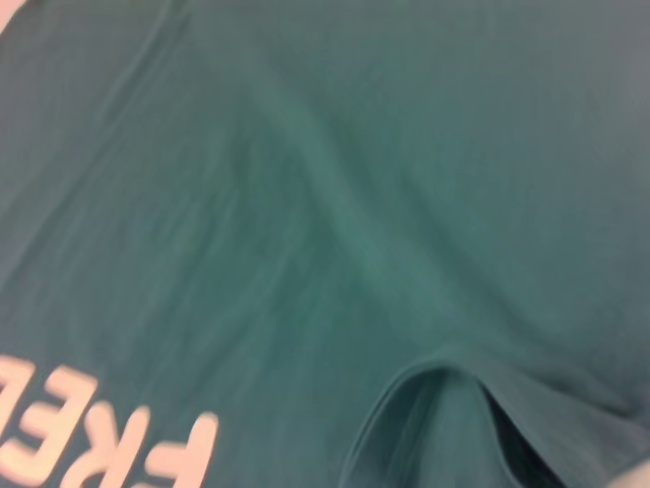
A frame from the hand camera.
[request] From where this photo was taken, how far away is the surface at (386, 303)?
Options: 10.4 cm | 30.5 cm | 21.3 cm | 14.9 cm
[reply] 30.5 cm
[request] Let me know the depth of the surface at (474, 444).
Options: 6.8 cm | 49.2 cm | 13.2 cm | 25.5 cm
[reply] 25.5 cm
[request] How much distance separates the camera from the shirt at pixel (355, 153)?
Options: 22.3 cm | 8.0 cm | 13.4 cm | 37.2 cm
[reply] 37.2 cm
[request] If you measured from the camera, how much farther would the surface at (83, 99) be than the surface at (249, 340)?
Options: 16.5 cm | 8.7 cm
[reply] 16.5 cm
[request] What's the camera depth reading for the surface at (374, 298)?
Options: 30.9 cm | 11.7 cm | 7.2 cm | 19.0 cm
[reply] 30.9 cm
